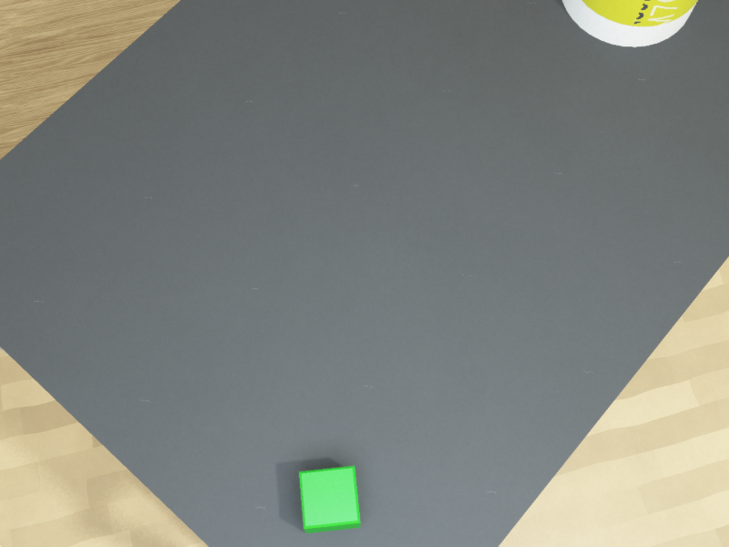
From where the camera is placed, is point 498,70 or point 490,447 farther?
point 498,70

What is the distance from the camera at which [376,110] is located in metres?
0.405

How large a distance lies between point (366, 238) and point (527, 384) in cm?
8.7

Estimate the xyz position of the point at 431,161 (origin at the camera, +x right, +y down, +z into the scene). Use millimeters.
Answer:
(28, -47, 397)

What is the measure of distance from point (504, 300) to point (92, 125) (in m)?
0.191

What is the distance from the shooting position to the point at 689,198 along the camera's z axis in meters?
0.391

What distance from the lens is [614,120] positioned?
0.404 metres

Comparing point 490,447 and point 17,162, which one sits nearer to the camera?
point 490,447

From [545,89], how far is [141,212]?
18.2cm

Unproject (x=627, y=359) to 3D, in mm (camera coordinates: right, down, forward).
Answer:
(103, 34, 367)

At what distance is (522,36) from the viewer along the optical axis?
0.418m

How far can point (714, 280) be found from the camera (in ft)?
3.021

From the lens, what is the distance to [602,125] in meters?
0.403

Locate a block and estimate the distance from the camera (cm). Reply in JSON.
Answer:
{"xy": [329, 500], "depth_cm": 32.8}

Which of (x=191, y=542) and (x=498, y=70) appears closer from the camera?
(x=498, y=70)

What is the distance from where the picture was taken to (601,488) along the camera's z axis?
0.851 metres

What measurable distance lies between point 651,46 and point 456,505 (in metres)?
0.221

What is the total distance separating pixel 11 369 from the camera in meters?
0.887
